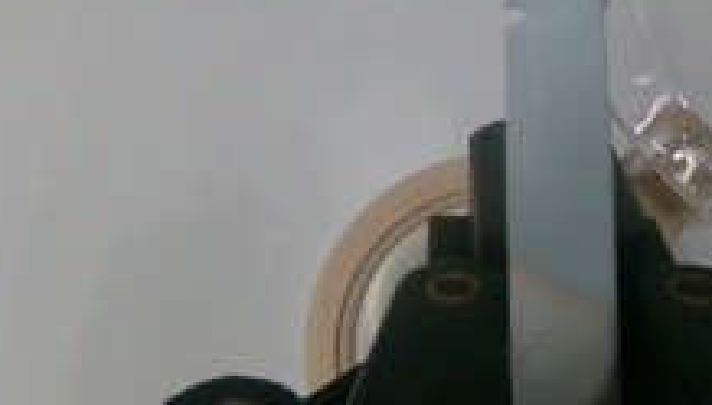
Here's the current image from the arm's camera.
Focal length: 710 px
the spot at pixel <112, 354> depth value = 24.9 cm.
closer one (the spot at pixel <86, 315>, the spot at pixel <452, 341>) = The spot at pixel <452, 341>.
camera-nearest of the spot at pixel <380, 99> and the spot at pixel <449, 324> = The spot at pixel <449, 324>.
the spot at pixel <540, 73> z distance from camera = 7.7 cm.
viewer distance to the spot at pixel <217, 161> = 24.5 cm.
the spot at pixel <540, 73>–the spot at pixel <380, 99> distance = 16.2 cm.
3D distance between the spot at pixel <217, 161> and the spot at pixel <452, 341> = 18.4 cm.
